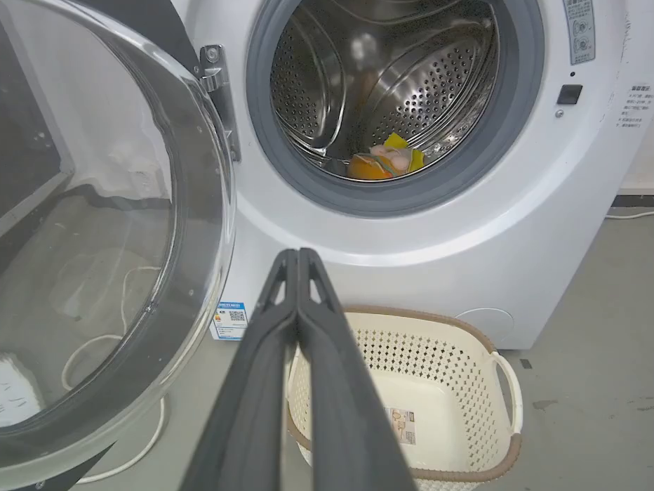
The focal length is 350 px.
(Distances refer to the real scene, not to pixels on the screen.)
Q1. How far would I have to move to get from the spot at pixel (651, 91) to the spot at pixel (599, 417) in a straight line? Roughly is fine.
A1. 0.52m

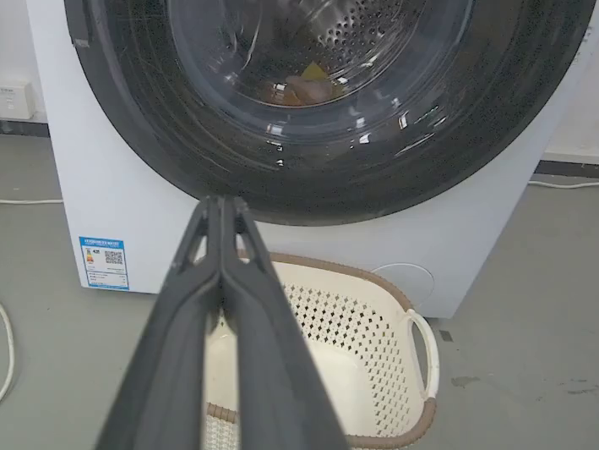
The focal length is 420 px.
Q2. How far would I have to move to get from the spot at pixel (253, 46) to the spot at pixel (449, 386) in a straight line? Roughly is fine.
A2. 0.57m

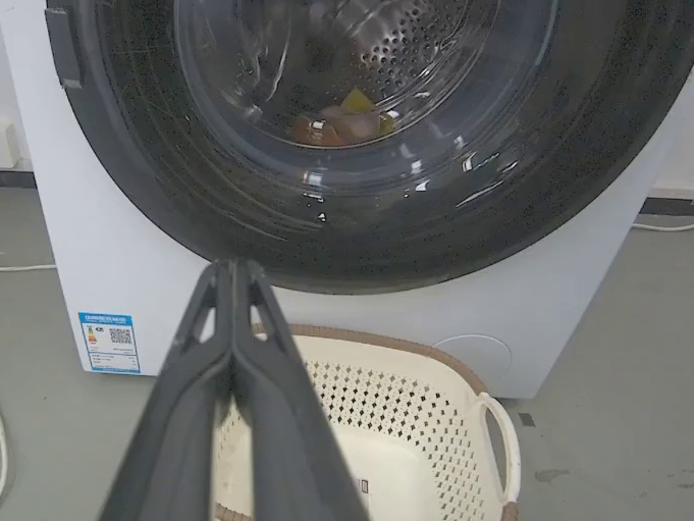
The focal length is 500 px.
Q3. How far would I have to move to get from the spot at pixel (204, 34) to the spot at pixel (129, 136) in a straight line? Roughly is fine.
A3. 0.11m

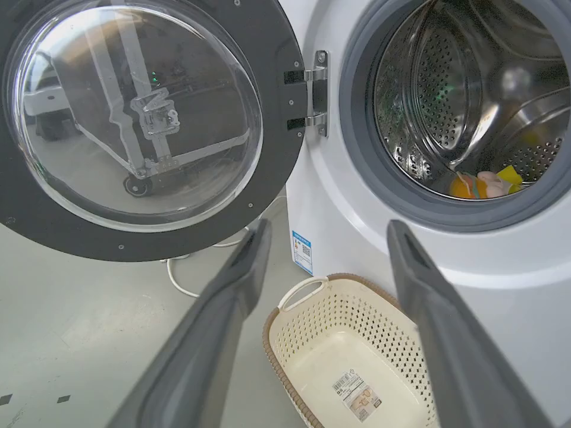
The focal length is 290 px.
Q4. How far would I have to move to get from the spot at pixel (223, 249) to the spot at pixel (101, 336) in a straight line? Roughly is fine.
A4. 0.36m

